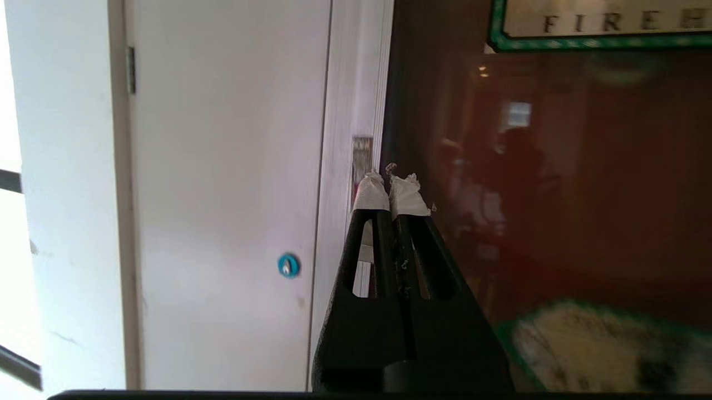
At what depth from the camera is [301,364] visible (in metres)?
0.779

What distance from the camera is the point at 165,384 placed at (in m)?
0.988

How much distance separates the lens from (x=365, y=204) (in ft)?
0.371

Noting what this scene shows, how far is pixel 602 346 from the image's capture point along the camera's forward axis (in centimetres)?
36.2

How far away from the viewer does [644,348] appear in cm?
34.7

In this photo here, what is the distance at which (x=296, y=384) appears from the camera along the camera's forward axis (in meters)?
0.771
